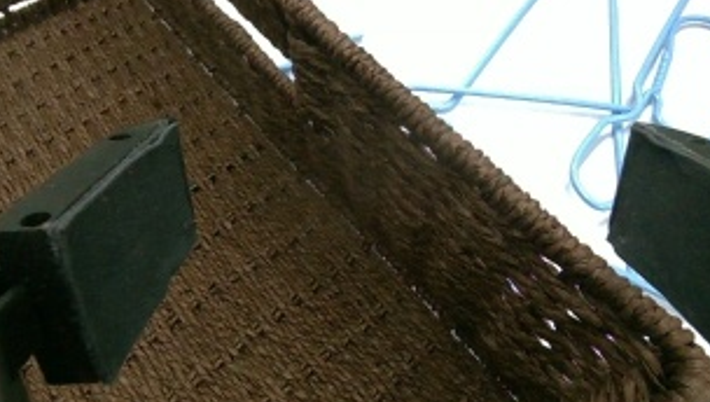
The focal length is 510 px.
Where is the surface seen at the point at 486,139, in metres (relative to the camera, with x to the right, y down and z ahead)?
(0.072, -0.034, 0.272)

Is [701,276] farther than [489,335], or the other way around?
[489,335]

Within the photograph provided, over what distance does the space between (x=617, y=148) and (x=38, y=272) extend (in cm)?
27.3

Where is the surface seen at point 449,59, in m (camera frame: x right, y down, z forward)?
(0.057, -0.085, 0.300)

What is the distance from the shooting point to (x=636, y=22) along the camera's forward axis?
1.027 feet

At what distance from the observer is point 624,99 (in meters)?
0.283

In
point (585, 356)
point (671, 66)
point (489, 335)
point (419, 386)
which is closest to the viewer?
point (585, 356)

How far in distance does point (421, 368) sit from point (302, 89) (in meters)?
0.122

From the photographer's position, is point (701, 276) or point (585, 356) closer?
point (701, 276)

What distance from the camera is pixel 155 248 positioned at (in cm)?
8.7

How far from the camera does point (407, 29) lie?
12.35 inches

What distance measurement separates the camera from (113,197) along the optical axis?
0.246ft

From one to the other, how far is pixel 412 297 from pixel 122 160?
164mm

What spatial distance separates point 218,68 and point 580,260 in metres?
0.221

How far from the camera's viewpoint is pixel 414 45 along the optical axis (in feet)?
1.006

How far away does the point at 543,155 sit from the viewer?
266 mm

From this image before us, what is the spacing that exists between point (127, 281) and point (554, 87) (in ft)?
0.887

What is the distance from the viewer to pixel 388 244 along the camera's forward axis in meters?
0.214

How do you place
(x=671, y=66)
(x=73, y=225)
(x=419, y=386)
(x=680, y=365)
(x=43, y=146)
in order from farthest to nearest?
(x=671, y=66) > (x=43, y=146) > (x=419, y=386) > (x=680, y=365) > (x=73, y=225)

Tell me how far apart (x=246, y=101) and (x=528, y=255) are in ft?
0.596

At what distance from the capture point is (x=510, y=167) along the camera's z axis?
10.34 inches

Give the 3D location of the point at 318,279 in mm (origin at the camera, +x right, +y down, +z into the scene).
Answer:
(-16, 35, 230)

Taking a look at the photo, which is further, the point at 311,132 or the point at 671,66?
the point at 671,66
